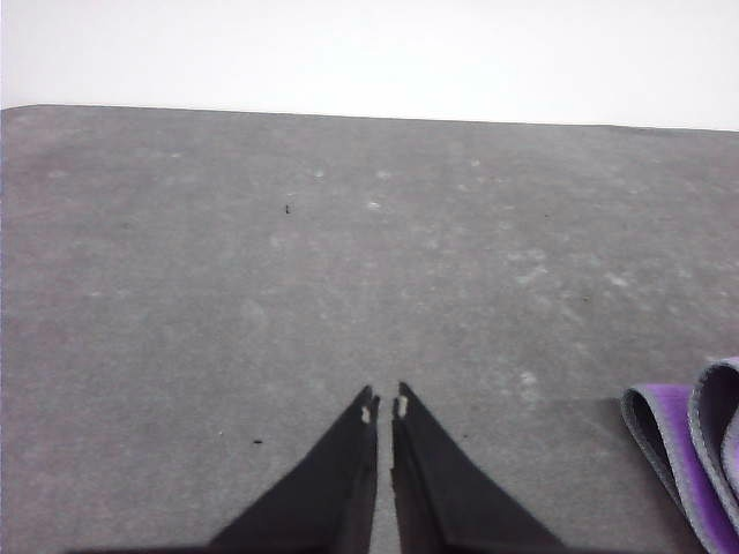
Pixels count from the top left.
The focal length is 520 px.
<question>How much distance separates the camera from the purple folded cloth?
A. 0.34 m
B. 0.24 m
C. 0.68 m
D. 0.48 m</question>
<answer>B</answer>
